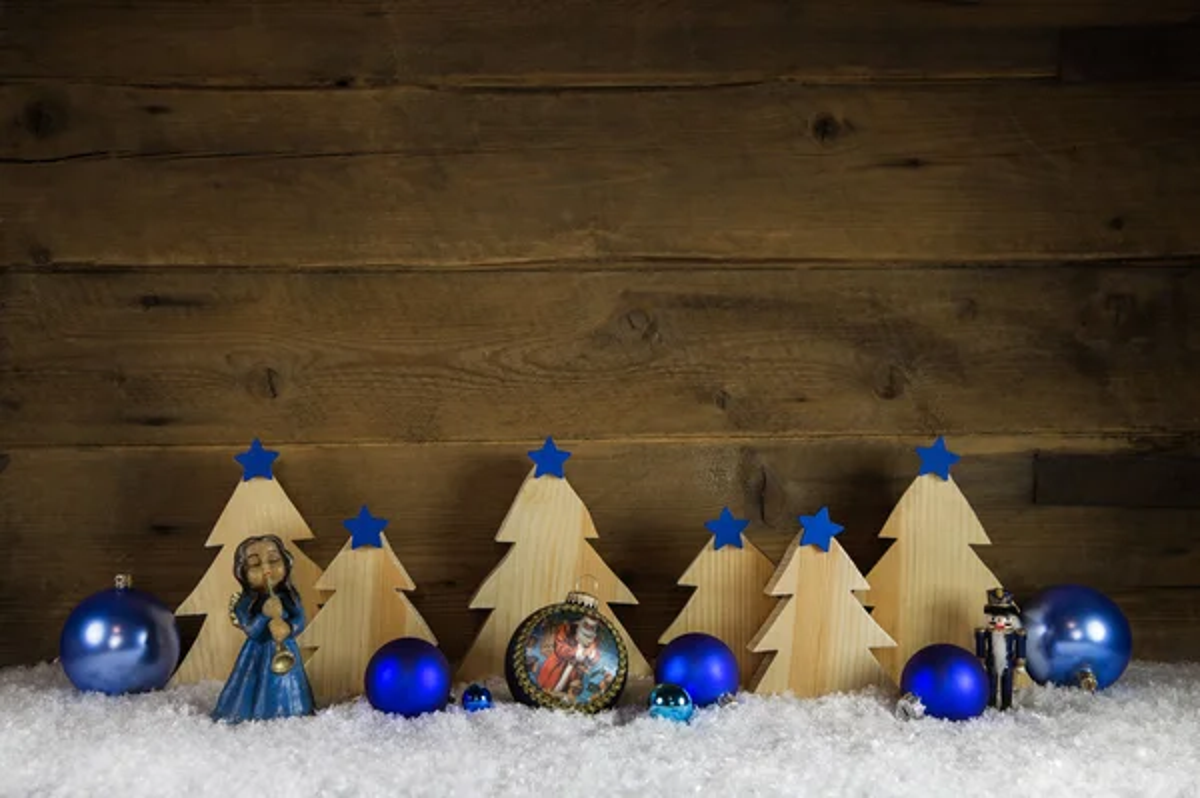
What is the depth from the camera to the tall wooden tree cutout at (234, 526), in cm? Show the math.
Opposite edges: (277, 451), (186, 685)
True size across the view ~ 26.0 cm
Apparent size = sqrt((277 - 186)**2 + (685 - 451)**2) = 251 px
Focal length ~ 1370 px
Depth = focal length * true size / apparent size = 1370 * 26.0 / 251 = 141.9 cm
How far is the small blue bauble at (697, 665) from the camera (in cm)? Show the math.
Opposite edges: (654, 672), (739, 672)
True size across the view ~ 8.2 cm
Apparent size = 739 - 654 = 85 px
Depth = focal length * true size / apparent size = 1370 * 8.2 / 85 = 132.2 cm
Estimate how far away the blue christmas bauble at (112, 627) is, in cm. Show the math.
Opposite edges: (59, 640), (179, 640)
True size across the view ~ 11.8 cm
Apparent size = 179 - 59 = 120 px
Depth = focal length * true size / apparent size = 1370 * 11.8 / 120 = 134.7 cm
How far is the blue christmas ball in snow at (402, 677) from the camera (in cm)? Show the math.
Opposite edges: (363, 676), (451, 676)
True size across the view ~ 8.2 cm
Apparent size = 451 - 363 = 88 px
Depth = focal length * true size / apparent size = 1370 * 8.2 / 88 = 127.7 cm
